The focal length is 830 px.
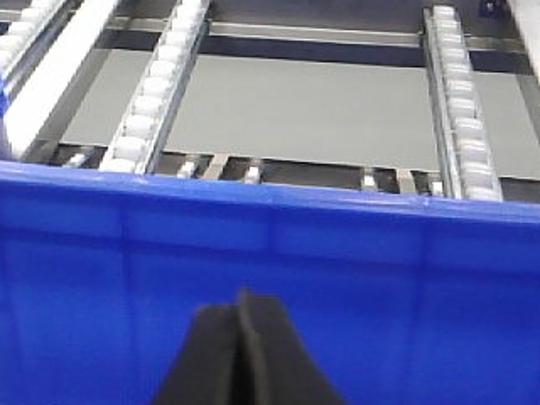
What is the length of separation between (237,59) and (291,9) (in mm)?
100

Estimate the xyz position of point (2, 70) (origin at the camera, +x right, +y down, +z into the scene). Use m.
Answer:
(-0.272, -0.134, 0.825)

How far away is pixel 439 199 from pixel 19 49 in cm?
62.0

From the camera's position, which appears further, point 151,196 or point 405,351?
point 405,351

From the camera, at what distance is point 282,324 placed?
10.4cm

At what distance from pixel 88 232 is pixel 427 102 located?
63.2 centimetres

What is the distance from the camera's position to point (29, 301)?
0.424m

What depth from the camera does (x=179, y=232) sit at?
0.388 m

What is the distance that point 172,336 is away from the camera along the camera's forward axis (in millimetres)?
430

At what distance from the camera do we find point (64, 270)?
409 mm

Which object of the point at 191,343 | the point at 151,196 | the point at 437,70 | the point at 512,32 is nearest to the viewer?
the point at 191,343

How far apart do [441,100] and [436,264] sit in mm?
459

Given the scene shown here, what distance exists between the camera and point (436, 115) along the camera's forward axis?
0.818 meters

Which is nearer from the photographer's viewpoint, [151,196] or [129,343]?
[151,196]

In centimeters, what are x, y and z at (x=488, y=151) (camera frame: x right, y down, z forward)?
(18.8, -4.5, 72.9)

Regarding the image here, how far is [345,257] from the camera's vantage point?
0.389 m

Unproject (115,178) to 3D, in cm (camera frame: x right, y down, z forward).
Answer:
(-7.2, -1.1, 38.5)

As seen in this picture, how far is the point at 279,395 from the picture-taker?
0.089 metres

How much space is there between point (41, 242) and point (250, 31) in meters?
0.667

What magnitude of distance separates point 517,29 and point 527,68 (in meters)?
0.079

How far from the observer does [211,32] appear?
101.1cm

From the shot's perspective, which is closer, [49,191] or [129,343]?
[49,191]

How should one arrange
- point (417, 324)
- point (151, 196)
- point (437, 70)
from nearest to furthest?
point (151, 196) < point (417, 324) < point (437, 70)
